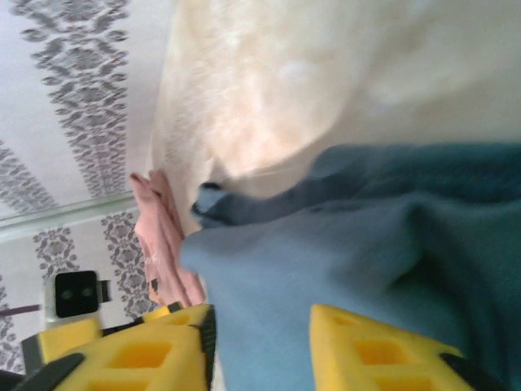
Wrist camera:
Question: what's the side-to-side gap from the fingers to the blue cloth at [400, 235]
No need to be exact. Answer in a sentence.
Answer: To line the gripper up with the blue cloth, it needs to move 4 cm to the right.

Question: How far does the blue cloth lie from the point of view of this shot? No need to be exact. Answer in a sentence.
Answer: From the viewpoint of this photo, the blue cloth is 9 cm away.

